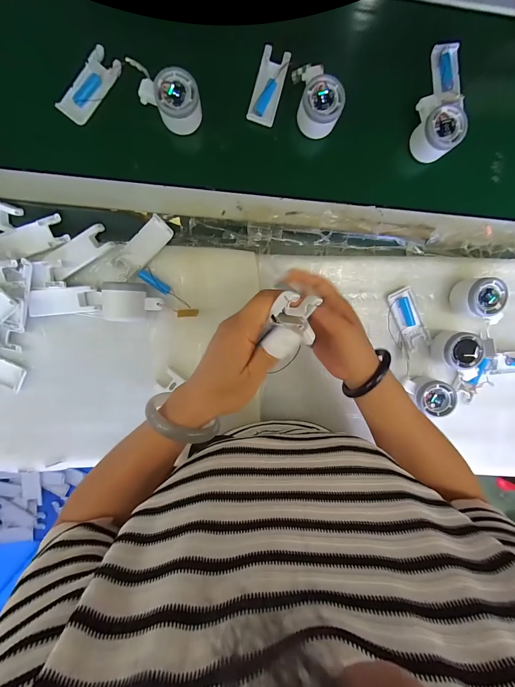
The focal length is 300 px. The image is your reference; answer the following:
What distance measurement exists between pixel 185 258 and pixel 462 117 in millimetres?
448

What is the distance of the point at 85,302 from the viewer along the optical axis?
0.458 meters

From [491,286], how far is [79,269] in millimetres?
620

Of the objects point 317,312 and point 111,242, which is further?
point 111,242

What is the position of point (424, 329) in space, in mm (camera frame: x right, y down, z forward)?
(277, -23, 500)

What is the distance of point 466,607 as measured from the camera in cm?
17.6

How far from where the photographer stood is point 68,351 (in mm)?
484

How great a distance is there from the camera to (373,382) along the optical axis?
331 millimetres

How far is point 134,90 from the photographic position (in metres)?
0.428

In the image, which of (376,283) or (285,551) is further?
(376,283)

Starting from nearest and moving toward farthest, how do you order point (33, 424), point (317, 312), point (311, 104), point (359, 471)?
1. point (359, 471)
2. point (317, 312)
3. point (311, 104)
4. point (33, 424)

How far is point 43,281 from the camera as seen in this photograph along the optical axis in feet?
1.429

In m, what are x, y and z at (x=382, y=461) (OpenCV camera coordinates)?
(0.115, 0.108, 0.277)

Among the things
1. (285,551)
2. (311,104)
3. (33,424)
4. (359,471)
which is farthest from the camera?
(33,424)

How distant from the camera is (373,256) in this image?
0.488 metres

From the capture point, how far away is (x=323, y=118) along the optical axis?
1.398ft

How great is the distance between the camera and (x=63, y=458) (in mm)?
489

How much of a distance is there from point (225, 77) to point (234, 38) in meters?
0.050

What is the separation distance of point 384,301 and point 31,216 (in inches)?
21.97

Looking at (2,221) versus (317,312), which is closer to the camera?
(317,312)

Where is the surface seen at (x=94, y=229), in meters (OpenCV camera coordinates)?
(-0.238, -0.167, 0.440)

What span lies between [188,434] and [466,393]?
0.484 m

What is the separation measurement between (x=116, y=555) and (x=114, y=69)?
0.591m
